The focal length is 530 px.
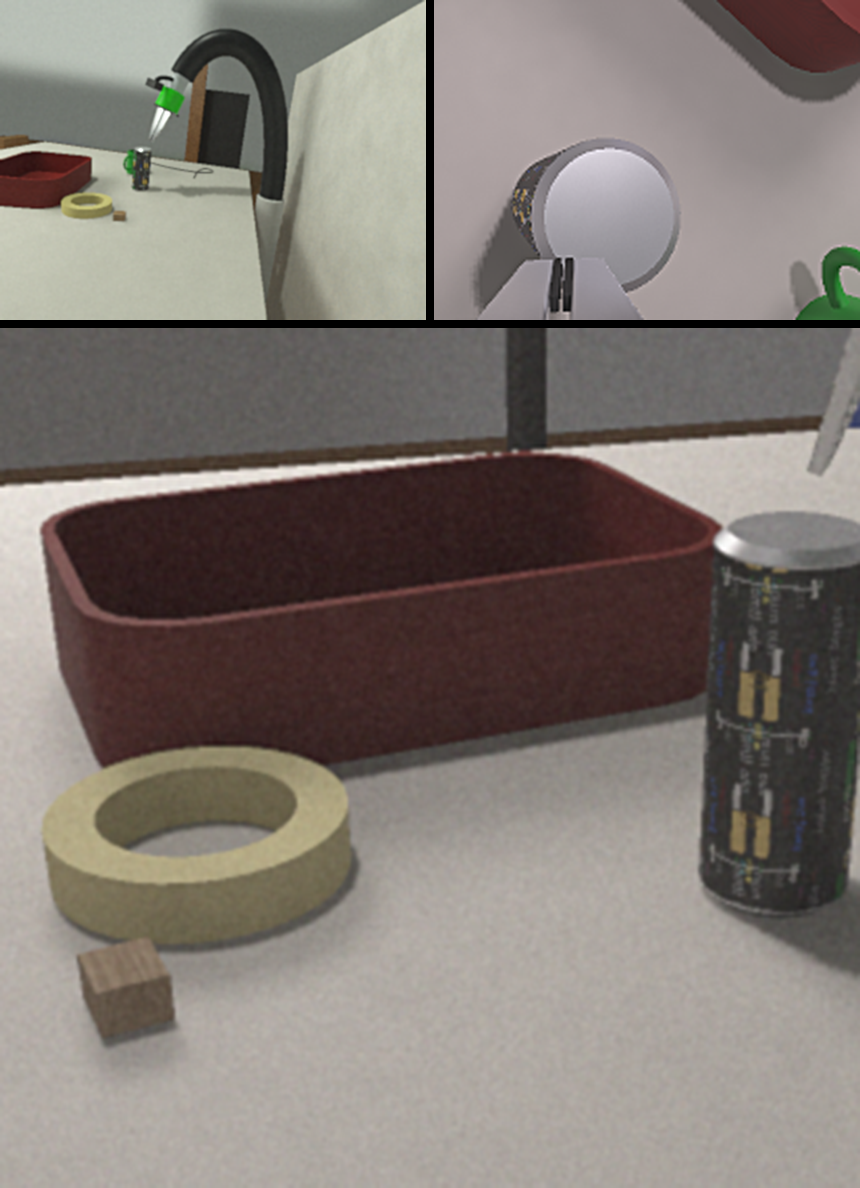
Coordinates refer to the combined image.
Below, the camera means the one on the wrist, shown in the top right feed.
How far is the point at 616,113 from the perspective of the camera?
1.065 ft

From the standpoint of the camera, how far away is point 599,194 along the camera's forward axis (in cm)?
18.3

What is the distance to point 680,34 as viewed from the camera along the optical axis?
33.9cm

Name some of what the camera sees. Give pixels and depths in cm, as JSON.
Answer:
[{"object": "can", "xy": [601, 208], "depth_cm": 18.3}]

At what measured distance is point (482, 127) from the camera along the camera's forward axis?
0.301 metres

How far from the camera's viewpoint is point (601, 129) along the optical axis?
1.055 ft
